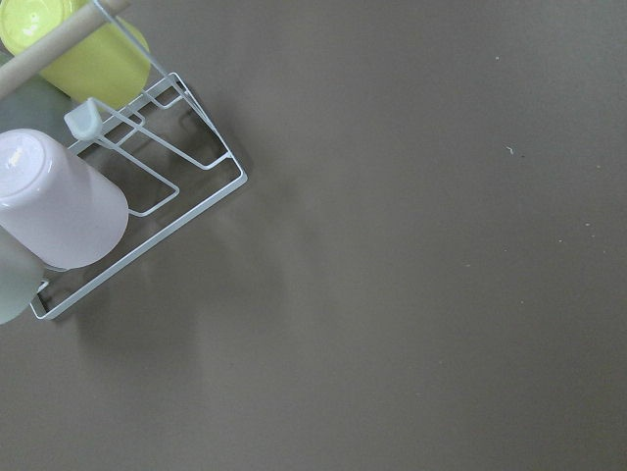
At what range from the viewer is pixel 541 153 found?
1.245 ft

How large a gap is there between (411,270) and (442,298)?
33 millimetres

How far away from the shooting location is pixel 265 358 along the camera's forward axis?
383 mm

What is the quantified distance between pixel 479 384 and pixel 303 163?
0.23 m

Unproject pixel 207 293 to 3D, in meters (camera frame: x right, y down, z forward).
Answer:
(-0.094, 0.049, 0.402)

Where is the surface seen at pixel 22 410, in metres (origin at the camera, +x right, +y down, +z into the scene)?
(-0.263, 0.155, 0.408)

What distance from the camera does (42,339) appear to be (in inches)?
16.47

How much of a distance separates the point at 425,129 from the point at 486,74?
7.2 cm

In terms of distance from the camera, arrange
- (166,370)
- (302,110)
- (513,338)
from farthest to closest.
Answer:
(302,110)
(166,370)
(513,338)

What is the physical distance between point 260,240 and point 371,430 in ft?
0.59

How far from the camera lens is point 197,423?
0.38 metres

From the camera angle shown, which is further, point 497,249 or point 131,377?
point 131,377

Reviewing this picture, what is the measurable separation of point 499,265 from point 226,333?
23.4cm

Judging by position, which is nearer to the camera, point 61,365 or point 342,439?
point 342,439

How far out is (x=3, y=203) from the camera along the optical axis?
0.870 feet

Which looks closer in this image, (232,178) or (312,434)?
(312,434)

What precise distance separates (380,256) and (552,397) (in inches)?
6.60

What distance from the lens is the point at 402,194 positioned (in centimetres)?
39.1

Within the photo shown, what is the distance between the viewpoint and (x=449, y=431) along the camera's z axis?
0.35 m

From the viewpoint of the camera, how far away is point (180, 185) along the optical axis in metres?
0.42

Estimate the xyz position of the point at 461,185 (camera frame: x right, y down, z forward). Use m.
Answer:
(0.125, -0.044, 0.385)

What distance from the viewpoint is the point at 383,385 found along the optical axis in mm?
365

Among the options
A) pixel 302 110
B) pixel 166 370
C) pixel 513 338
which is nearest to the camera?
pixel 513 338
